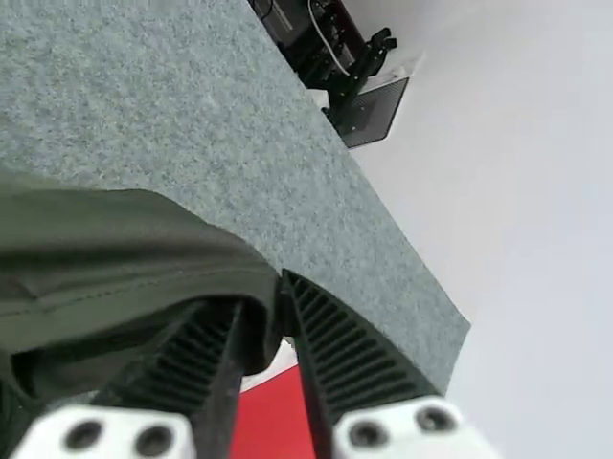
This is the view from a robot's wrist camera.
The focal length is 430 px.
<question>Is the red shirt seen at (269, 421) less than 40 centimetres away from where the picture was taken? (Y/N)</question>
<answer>Y</answer>
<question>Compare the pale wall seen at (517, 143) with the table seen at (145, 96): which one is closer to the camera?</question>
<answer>the table</answer>
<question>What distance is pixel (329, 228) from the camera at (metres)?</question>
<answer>about 0.449 metres</answer>
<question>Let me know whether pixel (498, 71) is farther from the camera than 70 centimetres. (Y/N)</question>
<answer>Y</answer>
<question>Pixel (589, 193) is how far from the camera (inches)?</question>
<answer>about 26.9 inches</answer>
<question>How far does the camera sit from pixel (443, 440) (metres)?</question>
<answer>about 0.073 metres</answer>
